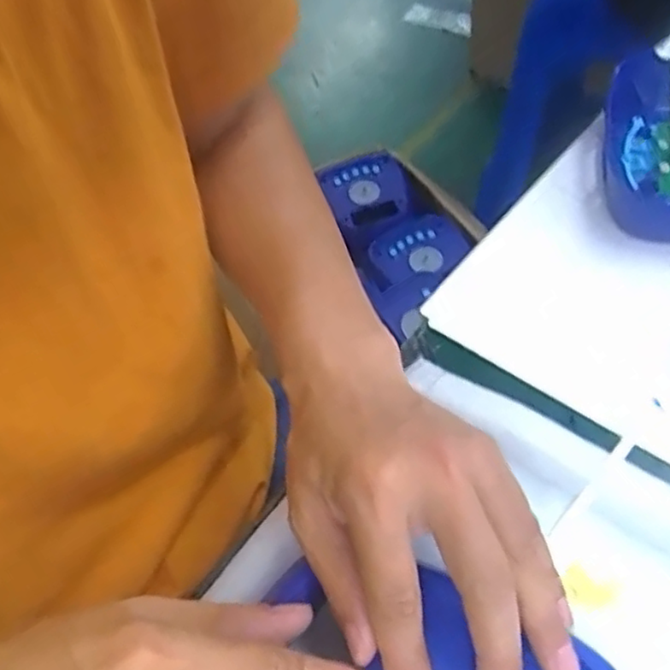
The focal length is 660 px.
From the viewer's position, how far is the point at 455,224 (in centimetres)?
110.6

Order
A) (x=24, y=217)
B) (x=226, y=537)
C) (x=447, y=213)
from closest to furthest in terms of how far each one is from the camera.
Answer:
(x=24, y=217) → (x=226, y=537) → (x=447, y=213)

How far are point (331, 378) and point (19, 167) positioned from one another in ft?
0.522

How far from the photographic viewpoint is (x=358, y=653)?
260mm

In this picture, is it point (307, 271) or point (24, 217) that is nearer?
point (24, 217)

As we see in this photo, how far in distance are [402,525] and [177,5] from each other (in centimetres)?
27.6

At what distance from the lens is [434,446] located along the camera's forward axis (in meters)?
0.274

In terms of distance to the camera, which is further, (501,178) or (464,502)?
(501,178)

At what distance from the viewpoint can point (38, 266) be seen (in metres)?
0.305

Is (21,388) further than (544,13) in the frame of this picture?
No

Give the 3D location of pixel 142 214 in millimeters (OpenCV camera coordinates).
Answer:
(-99, -59, 357)

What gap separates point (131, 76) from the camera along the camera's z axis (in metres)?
0.334

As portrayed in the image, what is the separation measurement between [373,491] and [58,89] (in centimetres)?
21.3

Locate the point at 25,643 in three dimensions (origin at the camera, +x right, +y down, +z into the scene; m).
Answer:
(-0.118, 0.118, 0.236)

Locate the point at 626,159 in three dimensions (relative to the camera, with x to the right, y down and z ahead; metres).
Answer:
(0.220, -0.127, 0.526)

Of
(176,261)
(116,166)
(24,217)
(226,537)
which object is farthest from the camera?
(226,537)

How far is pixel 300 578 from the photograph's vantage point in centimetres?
30.0

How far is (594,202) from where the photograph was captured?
51.3 cm

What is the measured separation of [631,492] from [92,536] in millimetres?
326

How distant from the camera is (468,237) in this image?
3.542ft

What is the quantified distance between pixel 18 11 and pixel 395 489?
9.18 inches

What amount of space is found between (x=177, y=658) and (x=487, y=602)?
12.1 centimetres

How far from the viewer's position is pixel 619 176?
516mm
